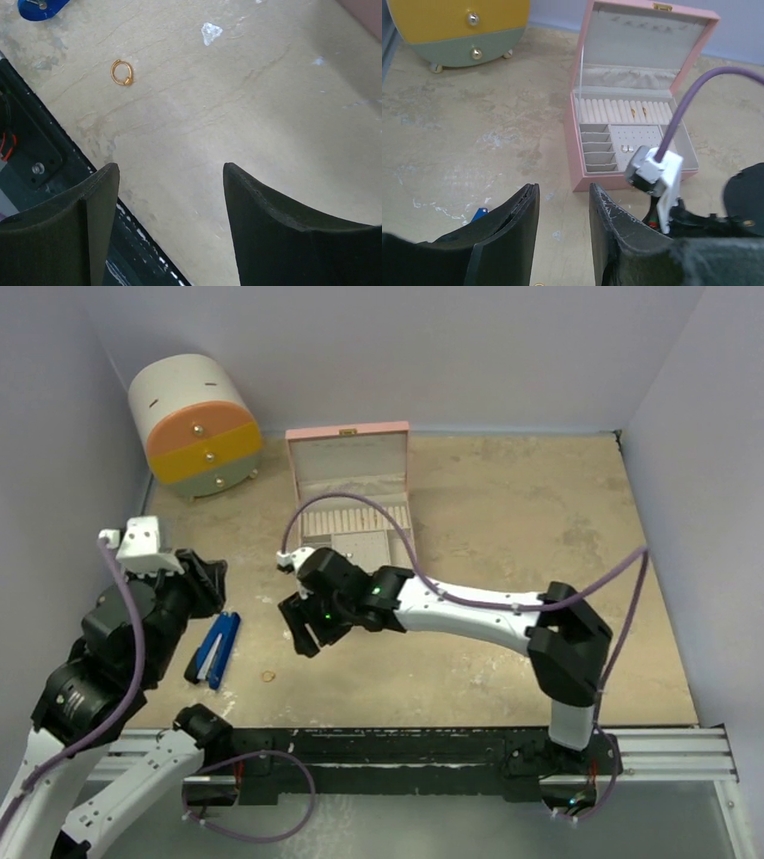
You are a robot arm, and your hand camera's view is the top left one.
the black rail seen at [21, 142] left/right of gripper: left
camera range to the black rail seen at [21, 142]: 30cm
